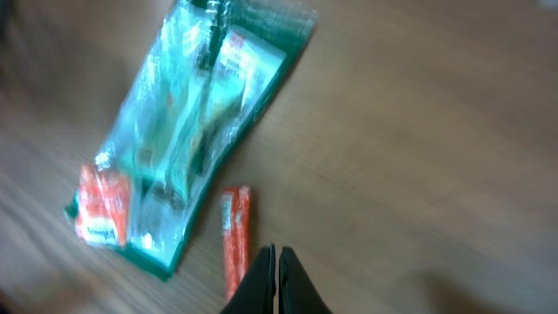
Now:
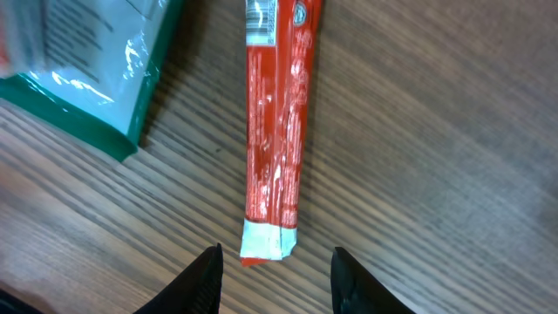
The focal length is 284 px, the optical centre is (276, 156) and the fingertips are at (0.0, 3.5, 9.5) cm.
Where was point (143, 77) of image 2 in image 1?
[179, 241]
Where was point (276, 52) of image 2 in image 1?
[232, 236]
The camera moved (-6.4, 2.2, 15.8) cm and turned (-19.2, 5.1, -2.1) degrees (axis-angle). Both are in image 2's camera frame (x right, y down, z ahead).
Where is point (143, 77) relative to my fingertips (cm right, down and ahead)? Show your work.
Same point in image 1: (179, 241)
Lens distortion: small
With the camera's turn undone = (179, 241) rotated by (19.2, -5.1, 2.1) degrees = (153, 141)
Shift in y = 141 - 77 = 64 px
Pixels from centre = 141 - 156 = -15 px
Depth = (focal length × move down - pixels from centre × move ahead) / shift = (284 × 2.2 - (-15) × 15.8) / 64 = (624.8 - (-237)) / 64 = 861.8 / 64 = 13.5 cm
Right of the camera = (x - centre x) × depth / focal length = (143 - 276) × 13.5 / 284 = -6.3 cm
Down from the camera = (y - centre y) × depth / focal length = (77 - 156) × 13.5 / 284 = -3.8 cm
From the fingertips = (right, down, depth) - fingertips = (-6.3, -3.8, 13.5) - (0.0, 3.5, 9.5) = (-6.3, -7.3, 4.0) cm
Between the fingers? no
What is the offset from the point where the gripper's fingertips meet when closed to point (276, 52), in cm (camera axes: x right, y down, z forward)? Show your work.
Same point in image 1: (232, 236)
Lens distortion: small
With the camera's turn undone = (232, 236) rotated by (19.2, -5.1, 2.1) degrees = (206, 137)
Shift in y = 137 - 52 = 85 px
Pixels from centre = 137 - 156 = -19 px
Depth = (focal length × move down - pixels from centre × move ahead) / shift = (284 × 2.2 - (-19) × 15.8) / 85 = (624.8 - (-300.2)) / 85 = 925 / 85 = 10.9 cm
Right of the camera = (x - centre x) × depth / focal length = (276 - 276) × 10.9 / 284 = 0.0 cm
Down from the camera = (y - centre y) × depth / focal length = (52 - 156) × 10.9 / 284 = -4.0 cm
From the fingertips = (right, down, depth) - fingertips = (0.0, -4.0, 10.9) - (0.0, 3.5, 9.5) = (0.0, -7.5, 1.4) cm
Between the fingers? no
